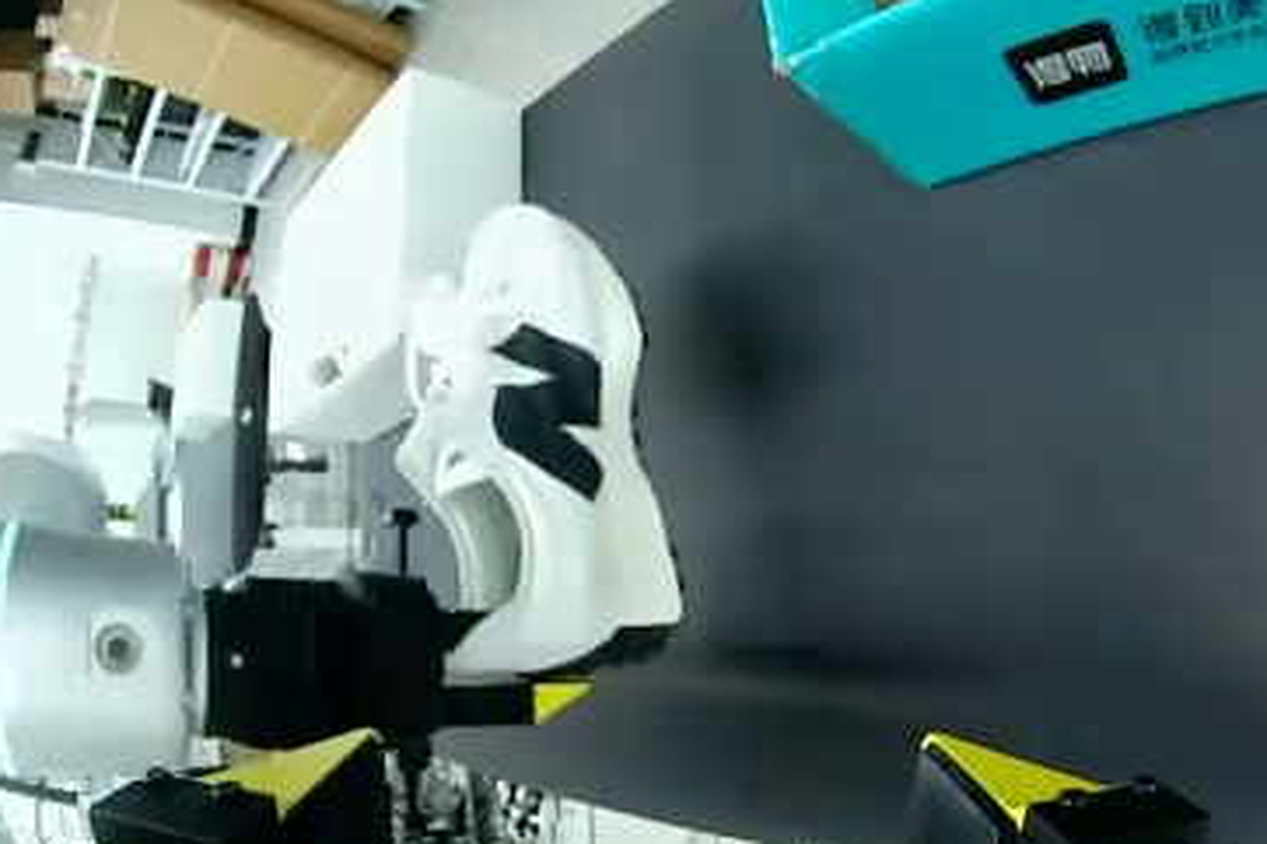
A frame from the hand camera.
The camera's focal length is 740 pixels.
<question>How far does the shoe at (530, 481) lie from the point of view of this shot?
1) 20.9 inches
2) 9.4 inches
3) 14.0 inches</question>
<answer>3) 14.0 inches</answer>
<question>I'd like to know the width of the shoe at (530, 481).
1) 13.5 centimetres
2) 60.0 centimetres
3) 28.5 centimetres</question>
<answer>1) 13.5 centimetres</answer>
